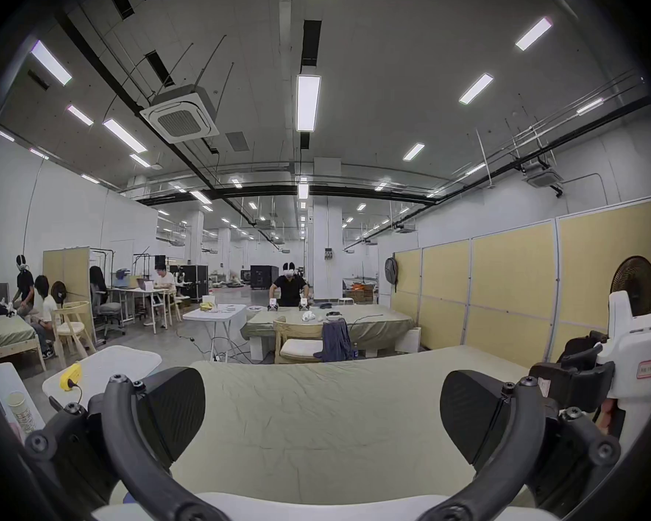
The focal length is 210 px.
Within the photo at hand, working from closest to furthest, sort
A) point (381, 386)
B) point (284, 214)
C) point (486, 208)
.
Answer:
point (381, 386), point (486, 208), point (284, 214)

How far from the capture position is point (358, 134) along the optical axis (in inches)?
228.70

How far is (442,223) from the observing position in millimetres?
7589

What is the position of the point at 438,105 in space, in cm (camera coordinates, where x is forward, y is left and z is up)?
(397.7, -295.1, 406.8)

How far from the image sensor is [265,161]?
7.09 m

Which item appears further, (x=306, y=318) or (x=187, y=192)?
(x=187, y=192)

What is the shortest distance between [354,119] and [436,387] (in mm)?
6279

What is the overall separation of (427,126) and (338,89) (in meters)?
2.90

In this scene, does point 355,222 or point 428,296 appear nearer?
point 428,296

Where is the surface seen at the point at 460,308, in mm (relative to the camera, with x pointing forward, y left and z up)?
(1868, -1418, -494)

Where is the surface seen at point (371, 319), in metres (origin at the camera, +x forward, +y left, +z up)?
(2.378, -0.551, -0.698)

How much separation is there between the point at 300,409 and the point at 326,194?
6.49 meters

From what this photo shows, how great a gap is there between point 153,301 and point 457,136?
8.76 m

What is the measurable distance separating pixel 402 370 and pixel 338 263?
20.164ft

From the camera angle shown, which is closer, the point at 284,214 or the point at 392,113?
the point at 392,113

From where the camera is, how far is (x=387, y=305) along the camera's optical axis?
3867mm

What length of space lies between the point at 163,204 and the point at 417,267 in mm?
8683

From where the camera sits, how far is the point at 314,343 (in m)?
1.70

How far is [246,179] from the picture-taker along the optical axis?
22.295 feet

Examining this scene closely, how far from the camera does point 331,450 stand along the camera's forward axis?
1.629 ft

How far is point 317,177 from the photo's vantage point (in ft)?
23.53

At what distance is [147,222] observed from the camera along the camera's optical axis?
4867mm

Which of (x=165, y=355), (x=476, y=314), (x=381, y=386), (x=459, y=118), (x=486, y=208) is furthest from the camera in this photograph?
(x=486, y=208)
